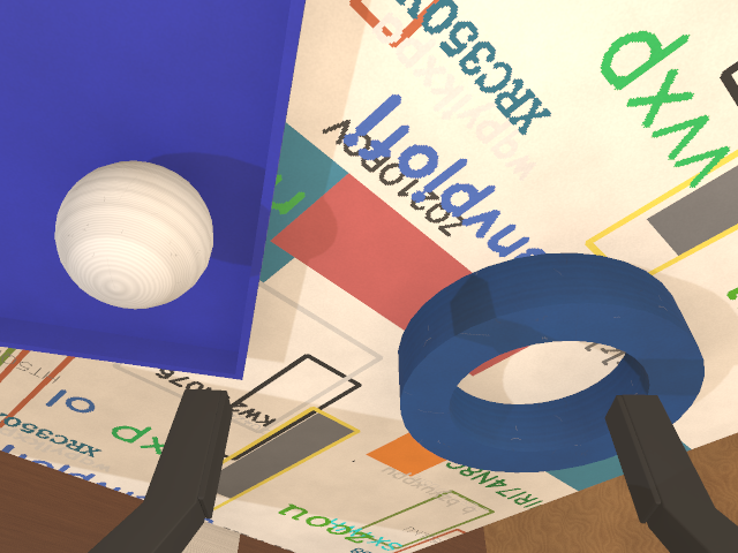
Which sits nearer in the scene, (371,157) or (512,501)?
(371,157)

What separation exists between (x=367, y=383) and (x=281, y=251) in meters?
0.084

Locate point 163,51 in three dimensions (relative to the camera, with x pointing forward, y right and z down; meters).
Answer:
(0.153, -0.053, -0.058)

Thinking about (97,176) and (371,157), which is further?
(371,157)

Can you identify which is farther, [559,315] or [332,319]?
[332,319]

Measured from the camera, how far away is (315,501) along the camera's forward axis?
34.5 centimetres

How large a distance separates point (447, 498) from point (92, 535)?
2343mm

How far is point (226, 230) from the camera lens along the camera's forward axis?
196 millimetres

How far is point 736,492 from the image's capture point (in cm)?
44.6

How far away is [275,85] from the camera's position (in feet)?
0.524

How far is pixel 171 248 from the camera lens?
0.508ft

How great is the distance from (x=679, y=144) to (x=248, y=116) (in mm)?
127

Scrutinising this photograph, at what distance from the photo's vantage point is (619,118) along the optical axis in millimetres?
170

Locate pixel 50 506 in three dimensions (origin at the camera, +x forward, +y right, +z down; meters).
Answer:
(2.059, -1.110, 0.801)

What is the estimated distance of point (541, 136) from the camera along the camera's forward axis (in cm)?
17.4

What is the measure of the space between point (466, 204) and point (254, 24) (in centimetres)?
8.5

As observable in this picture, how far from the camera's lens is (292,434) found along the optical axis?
0.961ft
